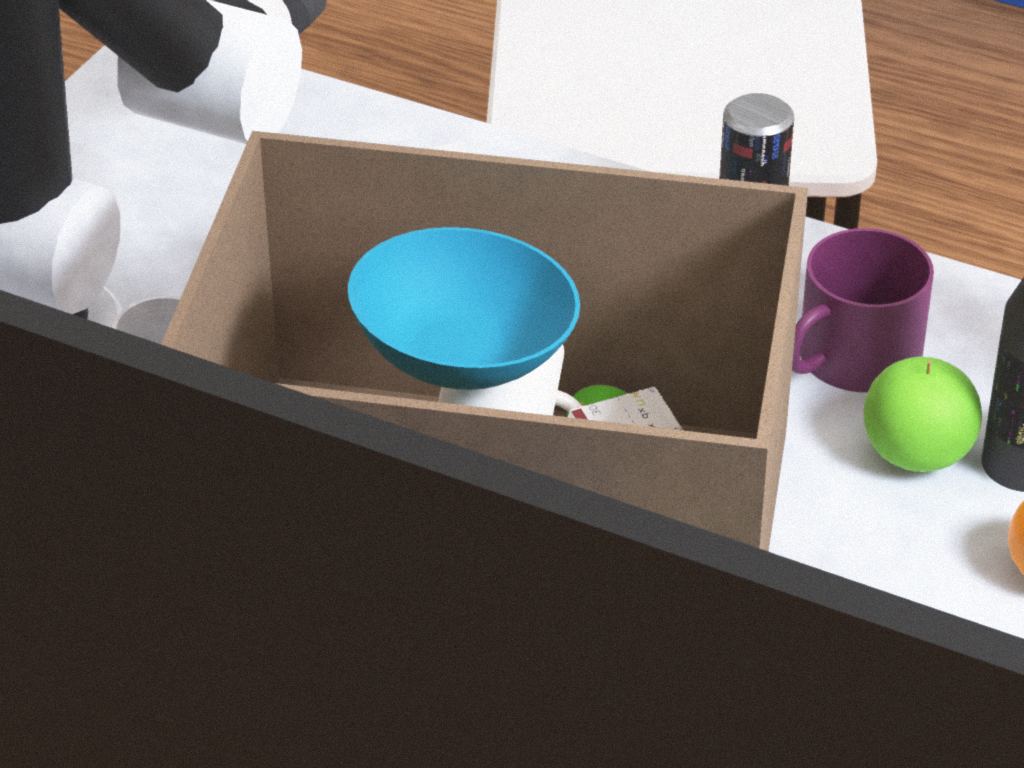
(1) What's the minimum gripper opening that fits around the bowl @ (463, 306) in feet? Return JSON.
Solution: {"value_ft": 0.5}
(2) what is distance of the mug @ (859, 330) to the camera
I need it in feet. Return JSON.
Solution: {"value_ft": 6.3}
